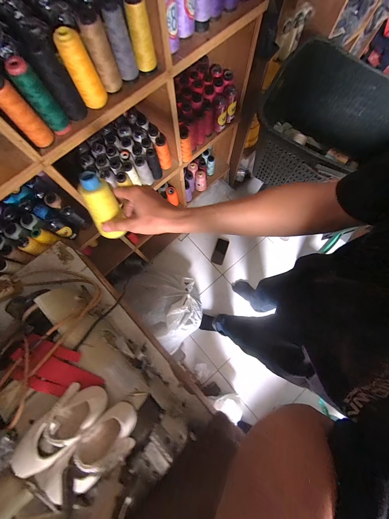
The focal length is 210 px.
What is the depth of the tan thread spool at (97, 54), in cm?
37.8
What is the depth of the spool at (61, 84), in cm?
36.6
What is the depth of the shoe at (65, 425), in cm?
38.1
